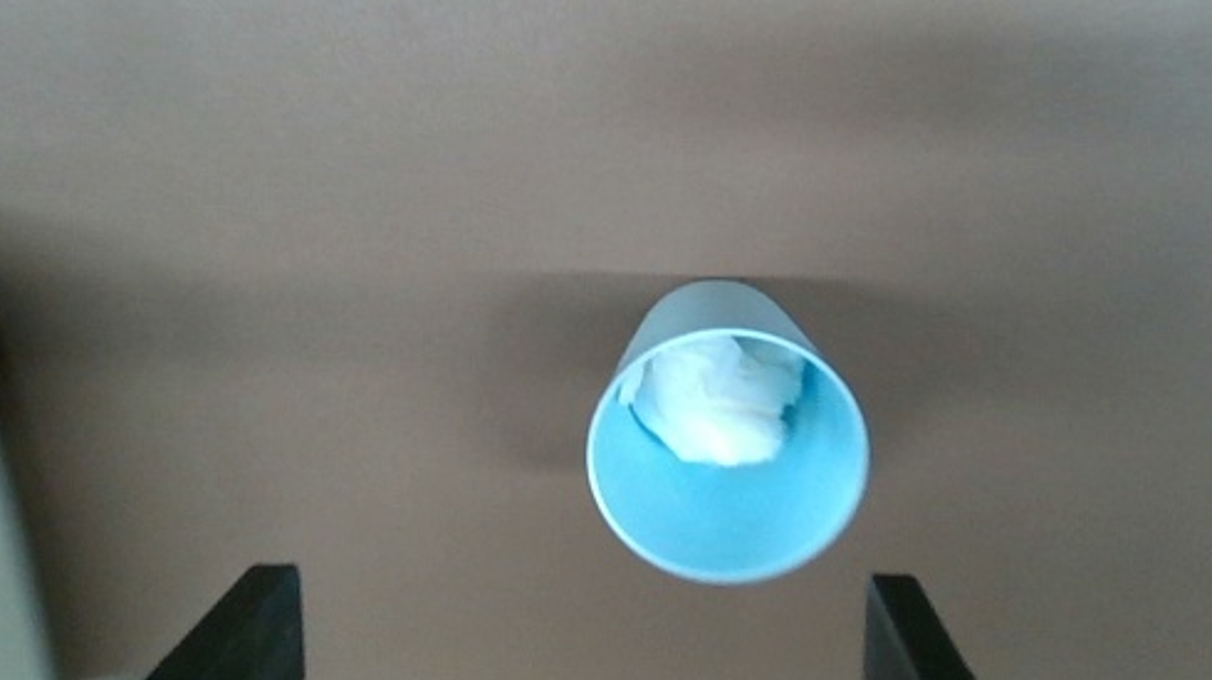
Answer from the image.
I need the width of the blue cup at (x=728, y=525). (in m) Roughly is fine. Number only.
0.08

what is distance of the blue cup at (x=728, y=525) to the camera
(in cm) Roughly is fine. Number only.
29

